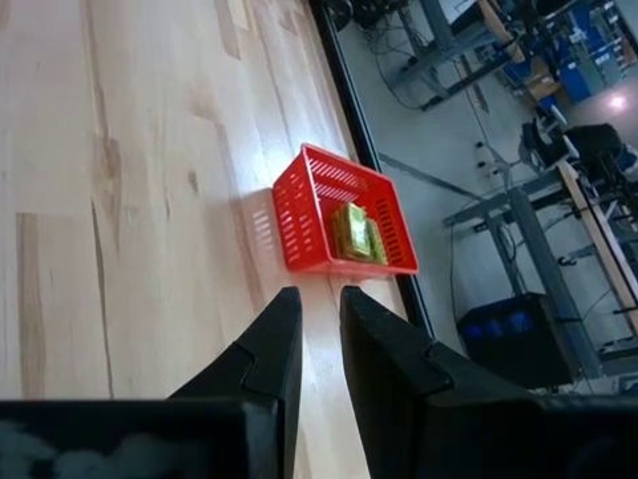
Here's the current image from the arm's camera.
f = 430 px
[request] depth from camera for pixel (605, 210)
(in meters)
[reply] 2.885m
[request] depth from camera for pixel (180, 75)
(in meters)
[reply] 0.378m
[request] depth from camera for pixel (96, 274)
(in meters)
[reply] 0.254m
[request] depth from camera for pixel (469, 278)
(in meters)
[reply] 3.176m
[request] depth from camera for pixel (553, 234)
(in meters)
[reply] 2.908m
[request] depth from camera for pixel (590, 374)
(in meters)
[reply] 2.383m
